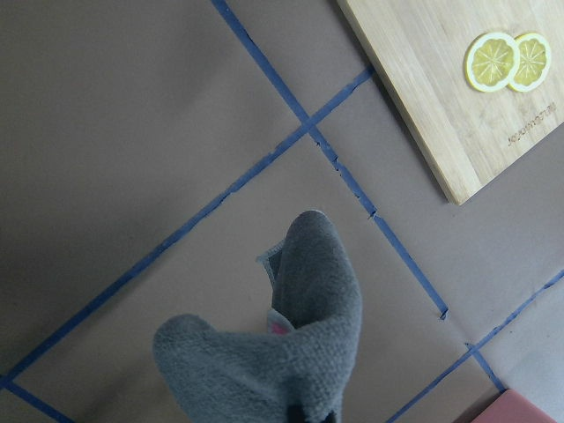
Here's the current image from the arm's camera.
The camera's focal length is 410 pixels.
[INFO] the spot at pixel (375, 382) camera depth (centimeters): 53
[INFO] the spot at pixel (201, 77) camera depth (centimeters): 37
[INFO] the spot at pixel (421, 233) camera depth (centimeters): 48
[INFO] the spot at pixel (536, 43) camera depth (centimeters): 43
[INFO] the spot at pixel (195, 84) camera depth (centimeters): 37
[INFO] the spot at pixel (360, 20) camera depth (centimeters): 37
